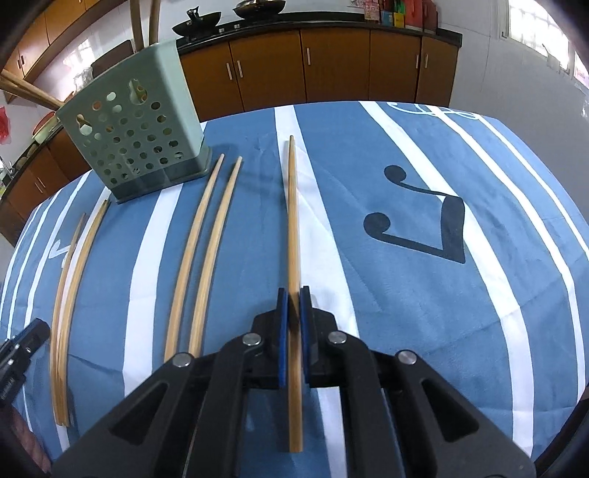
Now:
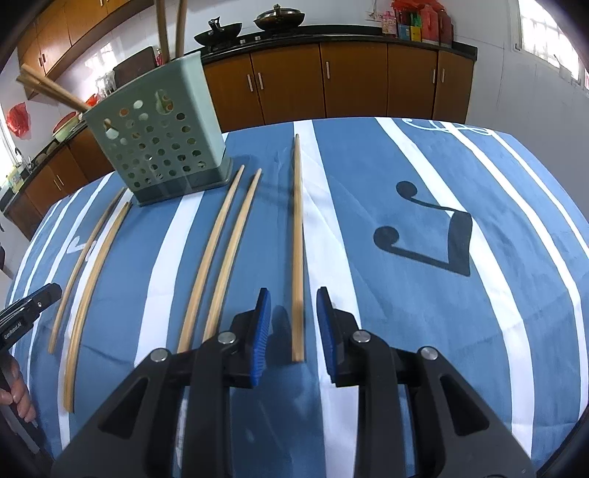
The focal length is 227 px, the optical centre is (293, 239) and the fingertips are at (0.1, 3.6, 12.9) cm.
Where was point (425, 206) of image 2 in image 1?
[415, 191]
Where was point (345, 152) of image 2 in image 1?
[329, 136]
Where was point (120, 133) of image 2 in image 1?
[94, 128]
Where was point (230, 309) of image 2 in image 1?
[215, 308]
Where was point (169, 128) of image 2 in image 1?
[144, 119]
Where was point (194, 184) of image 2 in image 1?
[173, 176]
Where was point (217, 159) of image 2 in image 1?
[195, 149]
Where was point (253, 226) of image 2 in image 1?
[235, 217]
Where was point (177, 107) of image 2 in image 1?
[152, 96]
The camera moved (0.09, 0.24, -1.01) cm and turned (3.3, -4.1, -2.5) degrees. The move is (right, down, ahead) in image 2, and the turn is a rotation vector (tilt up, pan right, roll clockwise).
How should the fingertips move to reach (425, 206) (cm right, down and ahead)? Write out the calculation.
In image 1: (415, 191)
Lens distortion: too large to triangulate
Estimated depth ≈ 17.6 cm
Right of the camera ≈ 11.7 cm
Down from the camera ≈ -3.0 cm
From the fingertips = (right, down, depth) − fingertips = (11.7, -3.0, 17.6) − (0.1, 3.6, 12.9) = (11.6, -6.6, 4.7) cm
If I closed now, would that point be between the fingertips? no
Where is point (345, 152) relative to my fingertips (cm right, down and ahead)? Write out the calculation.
In image 1: (329, 136)
Lens distortion: small
Corrected for the turn = (329, 136) rotated by (-3.3, 4.1, 2.5) degrees = (349, 152)
Shift in x = 349 − 345 = 4 px, too small to triangulate
Estimated depth ≈ 24.3 cm
Right of the camera ≈ 6.0 cm
Down from the camera ≈ -10.1 cm
From the fingertips = (right, down, depth) − fingertips = (6.0, -10.1, 24.3) − (0.1, 3.6, 12.9) = (5.9, -13.7, 11.4) cm
If I closed now, would that point be between the fingertips? no
